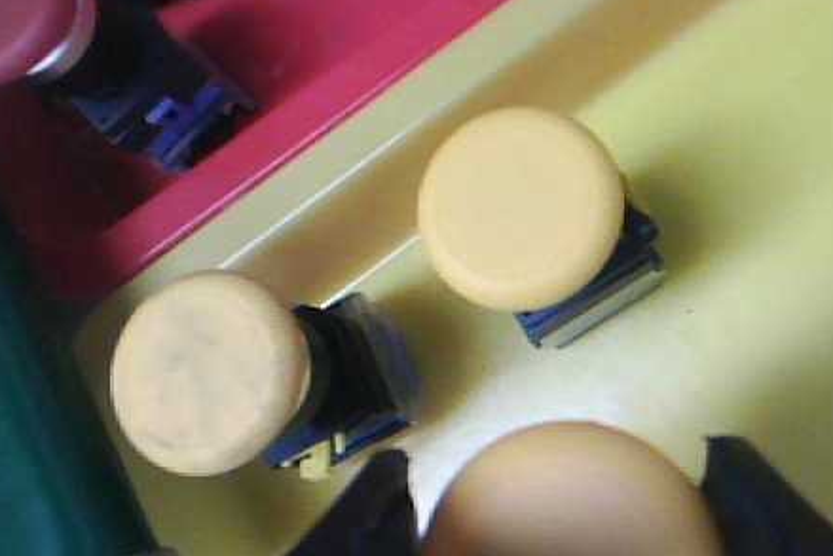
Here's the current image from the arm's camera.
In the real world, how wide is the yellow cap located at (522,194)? 38 millimetres
